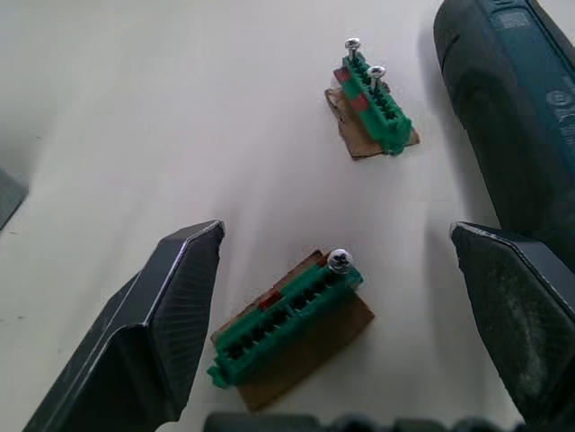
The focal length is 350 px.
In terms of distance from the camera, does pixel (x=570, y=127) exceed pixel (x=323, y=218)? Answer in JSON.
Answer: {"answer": false}
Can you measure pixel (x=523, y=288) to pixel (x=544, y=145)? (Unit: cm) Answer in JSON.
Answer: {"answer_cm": 4.3}
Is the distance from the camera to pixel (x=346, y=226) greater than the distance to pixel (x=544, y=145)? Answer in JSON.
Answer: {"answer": true}
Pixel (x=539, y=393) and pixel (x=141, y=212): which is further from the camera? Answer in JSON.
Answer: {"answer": "pixel (x=141, y=212)"}
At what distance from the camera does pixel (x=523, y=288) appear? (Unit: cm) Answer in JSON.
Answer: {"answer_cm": 6.7}
